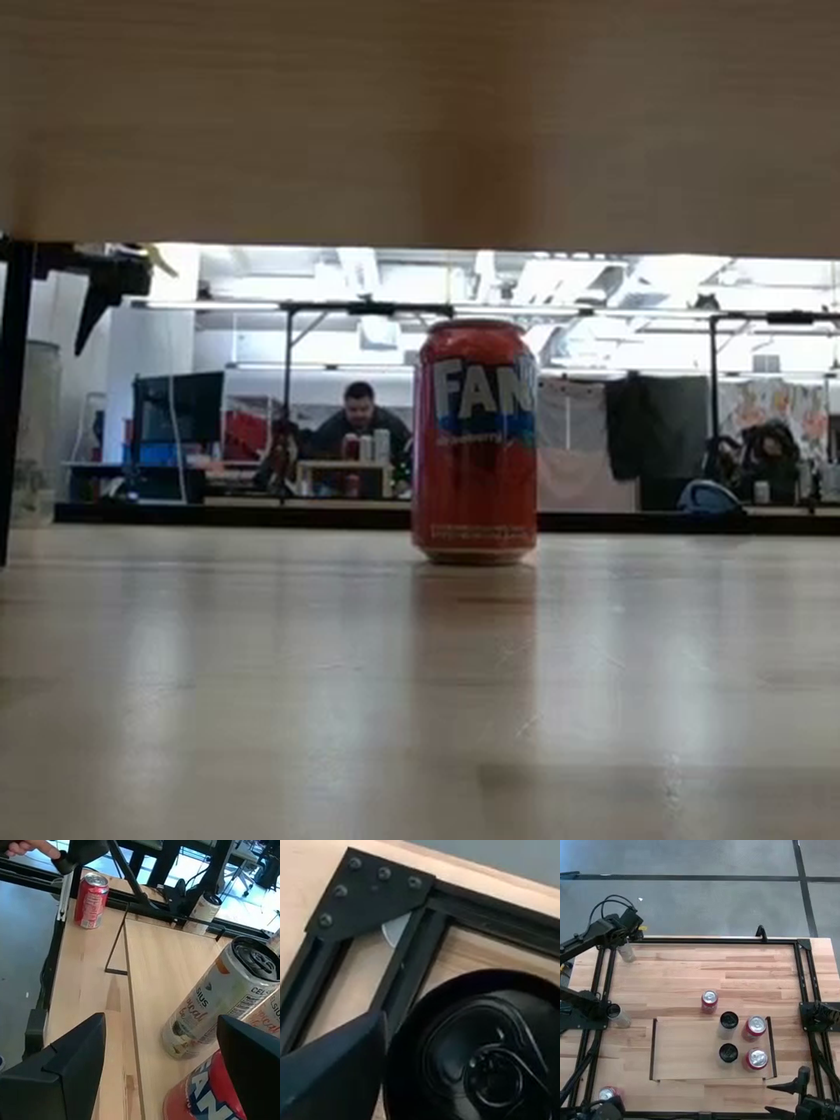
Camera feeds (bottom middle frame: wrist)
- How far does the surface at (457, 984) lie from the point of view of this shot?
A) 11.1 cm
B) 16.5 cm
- A)
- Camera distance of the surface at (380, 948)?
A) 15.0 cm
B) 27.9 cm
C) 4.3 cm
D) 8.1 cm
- B)
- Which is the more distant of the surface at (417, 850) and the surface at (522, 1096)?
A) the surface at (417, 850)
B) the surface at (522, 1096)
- A)
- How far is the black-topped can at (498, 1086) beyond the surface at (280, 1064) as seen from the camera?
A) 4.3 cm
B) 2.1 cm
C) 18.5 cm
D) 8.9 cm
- B)
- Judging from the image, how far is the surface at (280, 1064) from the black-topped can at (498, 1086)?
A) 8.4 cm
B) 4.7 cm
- B)
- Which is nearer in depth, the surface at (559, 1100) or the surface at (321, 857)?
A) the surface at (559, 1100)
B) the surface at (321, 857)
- A)
